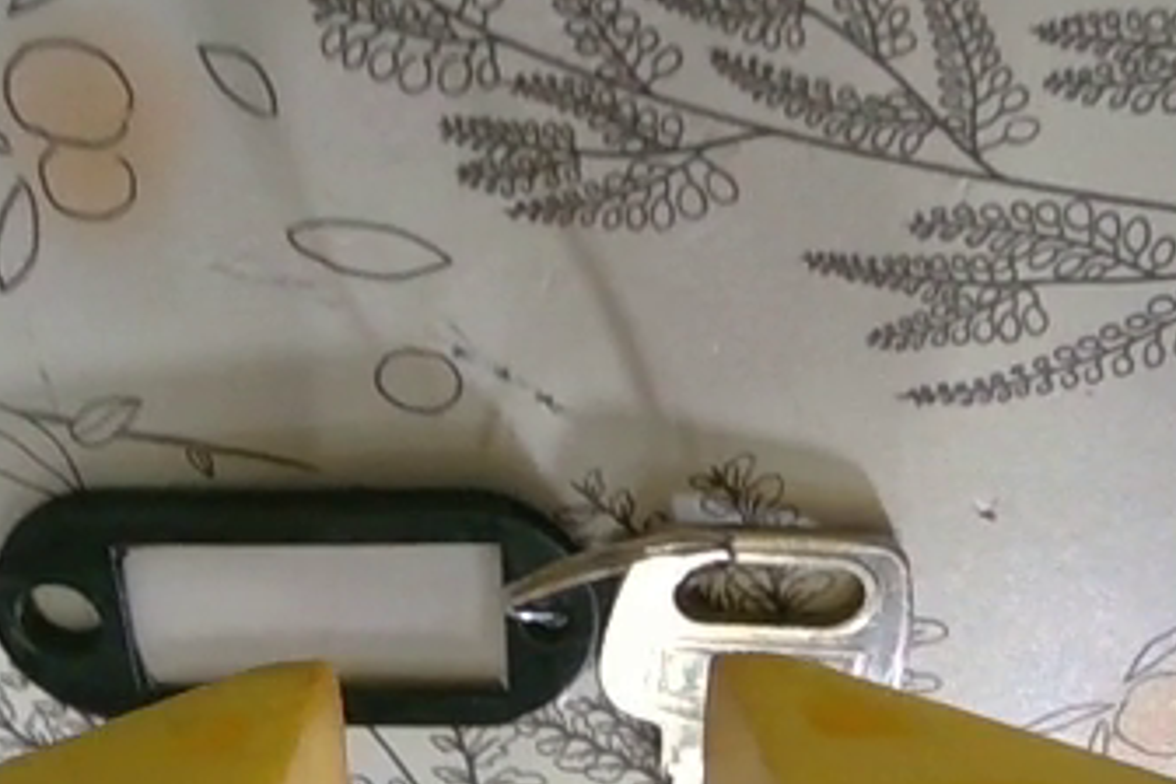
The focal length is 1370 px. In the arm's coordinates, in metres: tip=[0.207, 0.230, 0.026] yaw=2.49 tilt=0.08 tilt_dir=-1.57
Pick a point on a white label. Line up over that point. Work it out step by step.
White label: pixel (299, 600)
Where the gripper would land: (533, 594)
Offset right in the image ~ -0.019 m
Offset up in the image ~ -0.002 m
Image right, in the arm's axes = (cos(yaw), sin(yaw)) = (cos(2.49), sin(2.49)) = (-0.795, 0.606)
Image up, in the arm's axes = (-sin(yaw), cos(yaw)) = (-0.606, -0.795)
Move = offset right * image right + offset up * image up = -0.019 * (-0.795, 0.606) + (-0.002) * (-0.606, -0.795) = (0.016, -0.010) m
New position = tip + move = (0.207, 0.230) + (0.016, -0.010) = (0.223, 0.220) m
Distance to move = sqrt(0.016**2 + (-0.010)**2) = 0.019 m
Lined up to begin with (within 0.02 m)? 0.019 < 0.02, so yes
